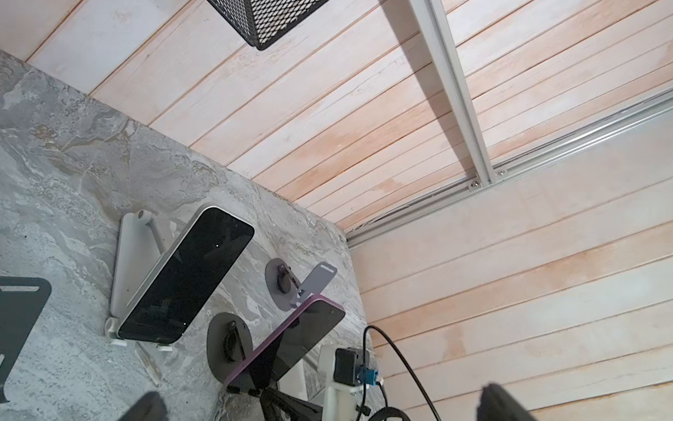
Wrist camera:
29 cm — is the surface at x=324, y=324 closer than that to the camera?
No
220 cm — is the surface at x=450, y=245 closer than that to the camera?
Yes
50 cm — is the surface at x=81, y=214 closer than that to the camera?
Yes
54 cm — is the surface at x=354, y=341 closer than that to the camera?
No
